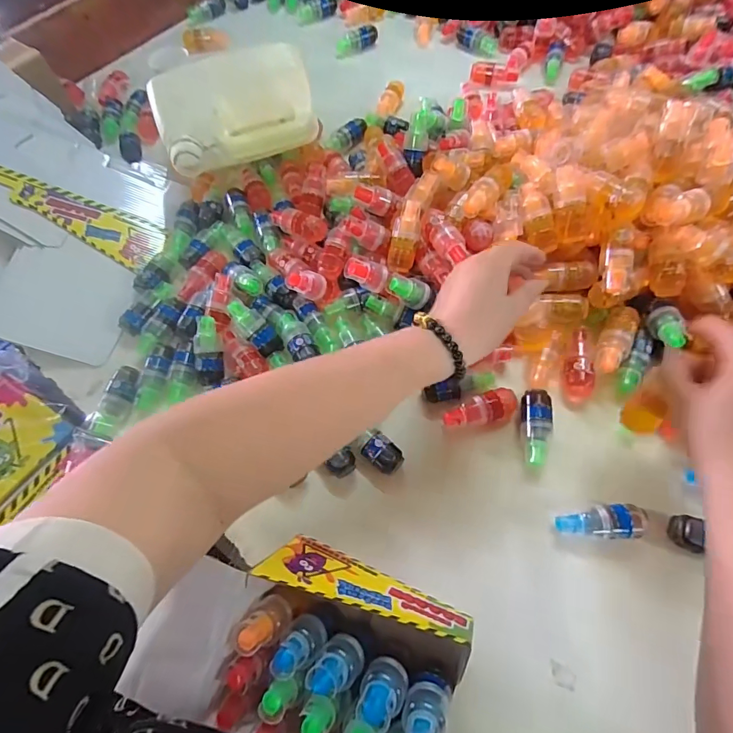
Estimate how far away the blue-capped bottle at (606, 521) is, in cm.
38.8
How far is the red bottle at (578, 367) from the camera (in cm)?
46.2
